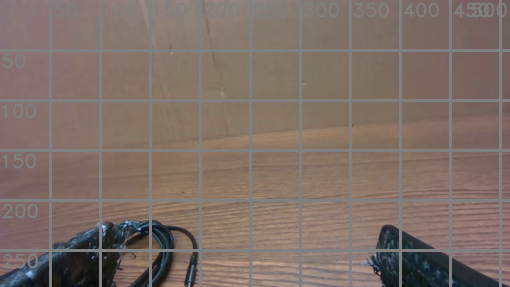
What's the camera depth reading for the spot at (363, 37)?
0.527 meters

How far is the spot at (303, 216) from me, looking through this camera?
0.361 meters

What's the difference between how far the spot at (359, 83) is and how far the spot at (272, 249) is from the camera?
0.246 meters

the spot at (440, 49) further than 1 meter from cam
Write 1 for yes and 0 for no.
0

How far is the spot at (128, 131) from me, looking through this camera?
0.702 meters

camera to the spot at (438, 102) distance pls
0.559 meters

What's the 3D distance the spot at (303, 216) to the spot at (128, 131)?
0.550 meters

